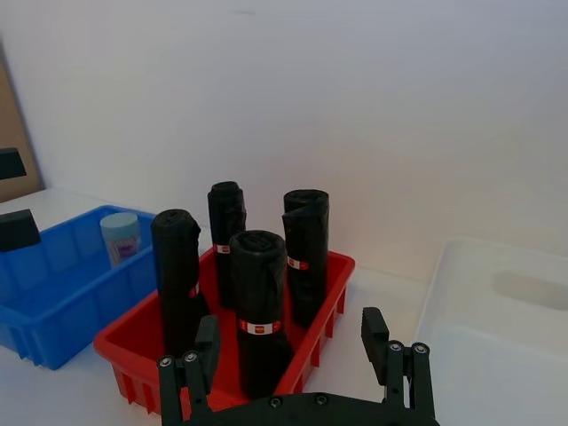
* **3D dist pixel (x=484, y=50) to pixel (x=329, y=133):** 20 centimetres
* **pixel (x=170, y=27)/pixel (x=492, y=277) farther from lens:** pixel (x=170, y=27)
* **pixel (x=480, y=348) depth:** 38 centimetres
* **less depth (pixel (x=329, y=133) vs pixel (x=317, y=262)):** pixel (x=317, y=262)
